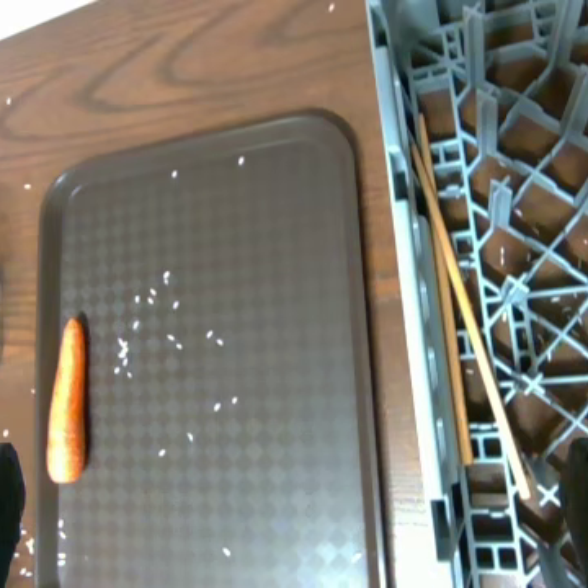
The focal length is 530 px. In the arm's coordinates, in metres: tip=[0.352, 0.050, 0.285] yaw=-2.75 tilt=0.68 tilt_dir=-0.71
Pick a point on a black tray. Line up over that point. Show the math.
Black tray: pixel (222, 209)
Where the gripper would land: (422, 415)
Error right in the picture ≈ -0.168 m
Error up in the picture ≈ 0.157 m
Picture right, in the arm's axes = (cos(yaw), sin(yaw)) = (cos(-2.75), sin(-2.75)) = (-0.924, -0.382)
Picture up, in the arm's axes = (-sin(yaw), cos(yaw)) = (0.382, -0.924)
Move = error right × picture right + error up × picture up = -0.168 × (-0.924, -0.382) + 0.157 × (0.382, -0.924) = (0.215, -0.081) m
Goal = tip + move = (0.352, 0.050) + (0.215, -0.081) = (0.567, -0.031) m
Length of the move = √(0.215² + (-0.081)²) = 0.230 m
Lined up before moving (within 0.02 m)? 0.230 ≥ 0.02, so no
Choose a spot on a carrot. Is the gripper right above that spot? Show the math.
Carrot: pixel (66, 430)
Where the gripper would land: (422, 415)
Error right in the picture ≈ -0.300 m
Error up in the picture ≈ -0.025 m
Picture right, in the arm's axes = (cos(yaw), sin(yaw)) = (cos(-2.75), sin(-2.75)) = (-0.924, -0.382)
Picture up, in the arm's axes = (-sin(yaw), cos(yaw)) = (0.382, -0.924)
Move = error right × picture right + error up × picture up = -0.300 × (-0.924, -0.382) + (-0.025) × (0.382, -0.924) = (0.268, 0.138) m
Goal = tip + move = (0.352, 0.050) + (0.268, 0.138) = (0.620, 0.188) m
Length of the move = √(0.268² + 0.138²) = 0.301 m
Lined up (within 0.02 m)? 0.301 ≥ 0.02, so no
